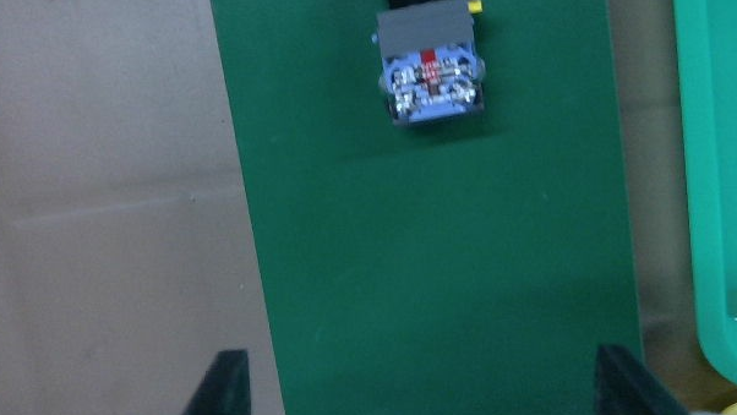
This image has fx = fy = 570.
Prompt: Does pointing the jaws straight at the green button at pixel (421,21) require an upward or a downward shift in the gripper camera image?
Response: up

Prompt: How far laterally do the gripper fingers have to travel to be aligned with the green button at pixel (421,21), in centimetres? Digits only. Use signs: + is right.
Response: 0.3

